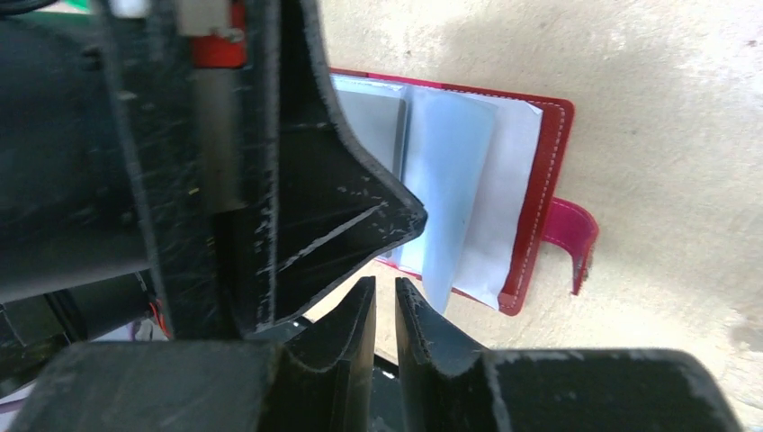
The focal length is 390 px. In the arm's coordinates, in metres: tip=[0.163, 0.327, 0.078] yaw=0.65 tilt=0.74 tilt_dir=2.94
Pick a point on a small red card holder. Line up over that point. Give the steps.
Small red card holder: pixel (557, 222)
Going straight down, the gripper lands at: (446, 245)
Offset right in the picture ≈ 0.049 m
Offset up in the picture ≈ 0.017 m
Picture right, in the arm's axes = (cos(yaw), sin(yaw)) = (cos(0.65), sin(0.65)) = (0.796, 0.605)
Picture up, in the arm's axes = (-sin(yaw), cos(yaw)) = (-0.605, 0.796)
Move = offset right · picture right + offset up · picture up = 0.049 · (0.796, 0.605) + 0.017 · (-0.605, 0.796) = (0.029, 0.043) m
Target = tip + move = (0.163, 0.327) + (0.029, 0.043) = (0.192, 0.370) m
Distance to move = √(0.029² + 0.043²) = 0.052 m
Already lined up (within 0.02 m)? 0.052 ≥ 0.02, so no
